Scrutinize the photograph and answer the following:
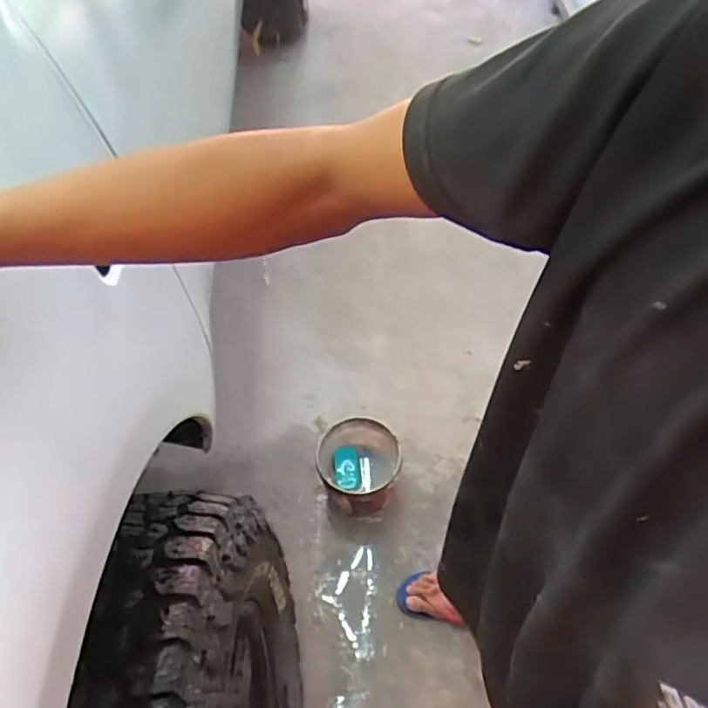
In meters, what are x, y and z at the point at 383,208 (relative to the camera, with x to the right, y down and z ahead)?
(0.018, -0.088, 0.372)

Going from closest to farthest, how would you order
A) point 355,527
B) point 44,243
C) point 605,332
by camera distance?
point 605,332 < point 44,243 < point 355,527

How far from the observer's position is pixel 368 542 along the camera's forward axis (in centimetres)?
154.4

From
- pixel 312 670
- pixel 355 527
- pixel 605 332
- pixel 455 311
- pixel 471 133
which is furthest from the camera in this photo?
pixel 455 311

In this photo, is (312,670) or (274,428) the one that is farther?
(274,428)

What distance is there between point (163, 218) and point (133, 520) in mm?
584

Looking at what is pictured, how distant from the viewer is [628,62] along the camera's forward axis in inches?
9.22

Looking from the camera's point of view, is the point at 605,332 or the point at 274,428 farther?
the point at 274,428

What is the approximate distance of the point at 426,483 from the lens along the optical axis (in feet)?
5.317

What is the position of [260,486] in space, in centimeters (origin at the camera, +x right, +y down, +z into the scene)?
(-24.2, 34.3, 158.1)

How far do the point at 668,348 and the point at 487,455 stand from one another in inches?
9.18

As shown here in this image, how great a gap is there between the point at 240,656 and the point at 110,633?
44.7 centimetres

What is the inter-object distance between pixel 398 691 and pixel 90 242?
130.8cm

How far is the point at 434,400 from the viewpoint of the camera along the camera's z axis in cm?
190.5

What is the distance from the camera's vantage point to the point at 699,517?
0.219 meters

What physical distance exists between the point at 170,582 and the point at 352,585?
87.6 centimetres

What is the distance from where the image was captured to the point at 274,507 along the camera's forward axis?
1.565 m

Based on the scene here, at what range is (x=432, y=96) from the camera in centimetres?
31.8

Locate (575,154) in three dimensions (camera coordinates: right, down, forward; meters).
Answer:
(0.095, -0.086, 0.264)

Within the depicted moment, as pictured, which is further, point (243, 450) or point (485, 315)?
point (485, 315)

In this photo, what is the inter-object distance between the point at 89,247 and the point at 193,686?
1.674 ft

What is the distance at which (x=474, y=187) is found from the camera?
29.6 centimetres

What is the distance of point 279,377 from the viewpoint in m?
1.690
